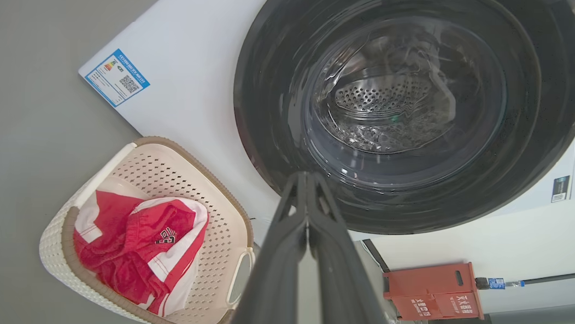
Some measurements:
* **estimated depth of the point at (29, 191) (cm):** 41
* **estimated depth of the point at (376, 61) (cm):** 39
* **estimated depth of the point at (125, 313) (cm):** 36
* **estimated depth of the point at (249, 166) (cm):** 56
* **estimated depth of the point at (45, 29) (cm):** 48
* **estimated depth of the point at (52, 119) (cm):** 46
